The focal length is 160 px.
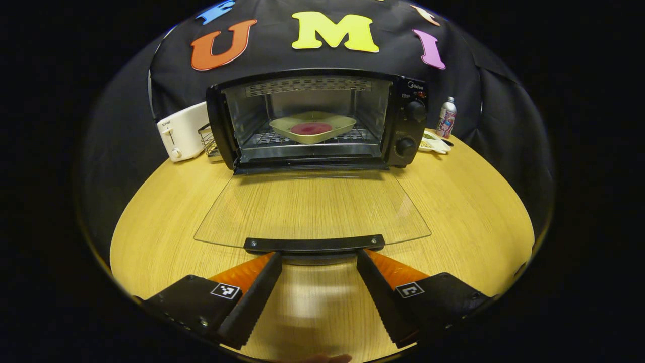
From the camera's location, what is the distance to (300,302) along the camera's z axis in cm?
11.3

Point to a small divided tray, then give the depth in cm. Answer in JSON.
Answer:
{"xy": [433, 146], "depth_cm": 32.4}

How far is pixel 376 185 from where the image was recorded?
243mm

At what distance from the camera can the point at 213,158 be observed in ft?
1.028

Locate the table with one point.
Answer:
(161, 212)

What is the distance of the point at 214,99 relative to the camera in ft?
0.533

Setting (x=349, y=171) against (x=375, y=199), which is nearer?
(x=375, y=199)

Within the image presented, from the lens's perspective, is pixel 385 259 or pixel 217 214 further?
pixel 217 214

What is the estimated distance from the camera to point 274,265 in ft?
0.390

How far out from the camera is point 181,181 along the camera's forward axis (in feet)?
0.892

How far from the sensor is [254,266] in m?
0.107

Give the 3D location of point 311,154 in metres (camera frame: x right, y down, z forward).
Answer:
(-0.014, -0.056, 0.259)

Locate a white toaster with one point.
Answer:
(179,132)

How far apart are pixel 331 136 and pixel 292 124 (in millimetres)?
90

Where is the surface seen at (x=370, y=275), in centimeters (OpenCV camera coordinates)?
(3.9, 8.0, 10.2)

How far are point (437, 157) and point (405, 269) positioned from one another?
1.136ft

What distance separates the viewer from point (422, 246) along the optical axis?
15.3cm

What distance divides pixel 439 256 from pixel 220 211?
30.6cm

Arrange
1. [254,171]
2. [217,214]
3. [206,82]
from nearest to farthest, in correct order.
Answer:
1. [217,214]
2. [254,171]
3. [206,82]

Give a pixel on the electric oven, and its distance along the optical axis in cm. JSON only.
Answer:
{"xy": [317, 118], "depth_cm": 32.0}

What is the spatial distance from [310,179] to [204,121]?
0.403 meters

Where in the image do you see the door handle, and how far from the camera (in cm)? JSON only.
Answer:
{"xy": [314, 244], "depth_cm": 14.7}

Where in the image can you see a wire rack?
(206, 146)
